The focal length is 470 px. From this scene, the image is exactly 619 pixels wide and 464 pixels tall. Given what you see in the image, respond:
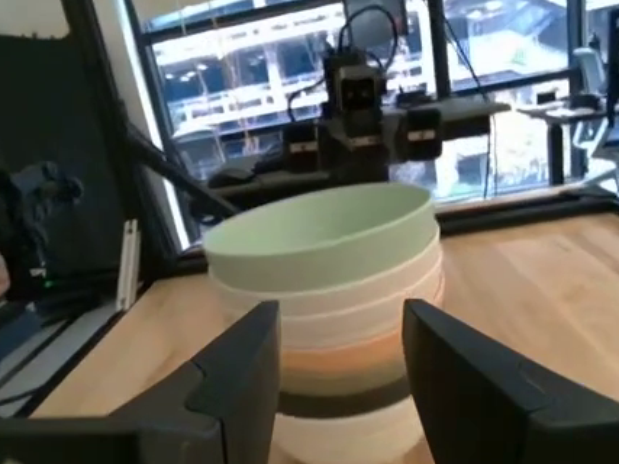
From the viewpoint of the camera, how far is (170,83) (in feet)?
12.158

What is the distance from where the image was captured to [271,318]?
0.096 m

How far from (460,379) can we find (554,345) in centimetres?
40.9

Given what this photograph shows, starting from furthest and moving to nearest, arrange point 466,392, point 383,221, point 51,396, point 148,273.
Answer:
point 148,273, point 51,396, point 383,221, point 466,392

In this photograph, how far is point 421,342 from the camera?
0.305 ft

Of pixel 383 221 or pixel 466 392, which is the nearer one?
pixel 466 392

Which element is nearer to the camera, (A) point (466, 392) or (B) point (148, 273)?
(A) point (466, 392)

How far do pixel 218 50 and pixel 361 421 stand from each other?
12.319 feet

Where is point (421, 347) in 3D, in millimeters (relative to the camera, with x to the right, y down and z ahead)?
(22, 23, 93)

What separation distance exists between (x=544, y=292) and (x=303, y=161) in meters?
0.314

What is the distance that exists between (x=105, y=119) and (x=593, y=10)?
385.8cm

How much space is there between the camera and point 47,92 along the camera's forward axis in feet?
10.468

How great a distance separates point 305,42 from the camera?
3.564 meters

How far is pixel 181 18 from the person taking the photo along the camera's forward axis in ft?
12.186

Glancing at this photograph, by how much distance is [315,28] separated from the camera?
3543 millimetres

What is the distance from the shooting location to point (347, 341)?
9.98 inches

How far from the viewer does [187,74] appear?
3.684 metres

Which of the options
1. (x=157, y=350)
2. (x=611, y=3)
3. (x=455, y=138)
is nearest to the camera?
(x=157, y=350)

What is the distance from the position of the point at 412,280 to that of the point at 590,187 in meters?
0.681

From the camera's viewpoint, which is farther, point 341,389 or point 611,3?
point 611,3

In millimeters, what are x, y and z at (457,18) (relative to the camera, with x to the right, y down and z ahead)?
(1109, -1605, 3553)

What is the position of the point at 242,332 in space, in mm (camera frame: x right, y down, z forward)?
(-12, 19, 86)

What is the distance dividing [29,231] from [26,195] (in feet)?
0.228
